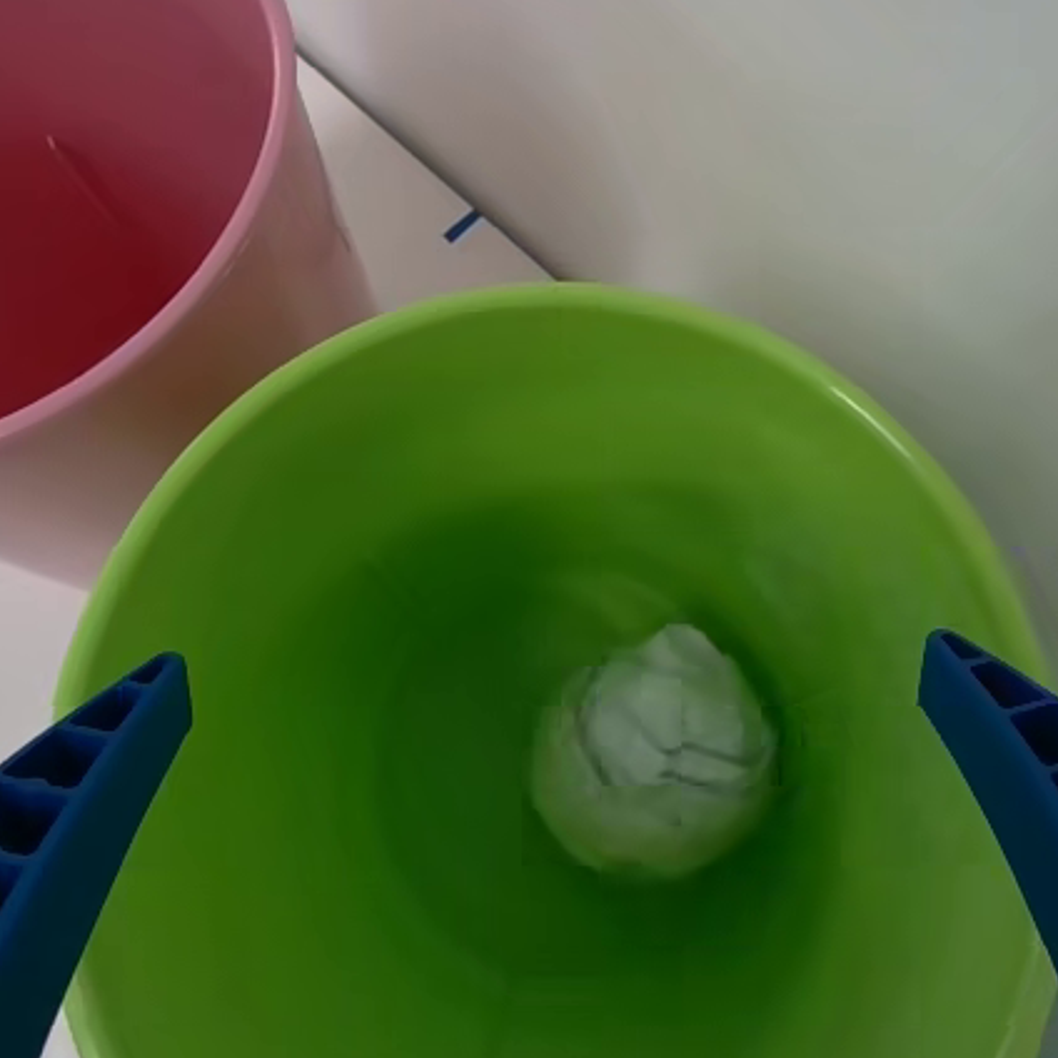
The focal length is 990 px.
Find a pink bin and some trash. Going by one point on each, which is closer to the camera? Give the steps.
Pink bin: at (116, 210), depth ≈ 36.4 cm
Trash: at (657, 752), depth ≈ 27.0 cm
Comparison: 27.0 < 36.4
Closer to the camera: trash
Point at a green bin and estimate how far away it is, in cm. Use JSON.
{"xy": [335, 437], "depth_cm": 20.9}
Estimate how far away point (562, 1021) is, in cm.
22.9
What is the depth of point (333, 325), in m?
0.266
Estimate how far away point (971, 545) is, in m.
0.175
